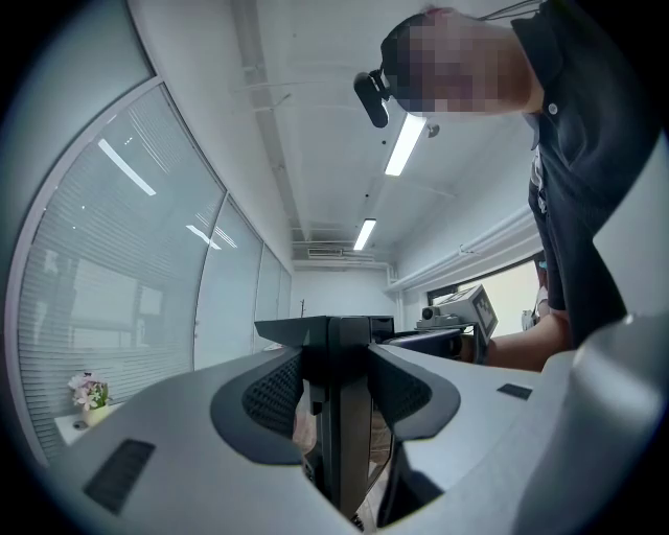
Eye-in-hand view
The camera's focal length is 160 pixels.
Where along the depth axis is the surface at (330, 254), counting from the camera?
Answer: approximately 3.94 metres
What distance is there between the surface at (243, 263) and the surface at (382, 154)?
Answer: approximately 2.34 metres
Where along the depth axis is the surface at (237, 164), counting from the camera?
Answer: approximately 1.34 metres
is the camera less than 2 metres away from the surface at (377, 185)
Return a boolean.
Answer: false
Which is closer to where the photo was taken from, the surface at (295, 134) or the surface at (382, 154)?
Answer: the surface at (295, 134)
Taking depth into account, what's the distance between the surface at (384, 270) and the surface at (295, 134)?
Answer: approximately 4.01 metres
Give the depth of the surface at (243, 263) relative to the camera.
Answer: approximately 1.67 metres
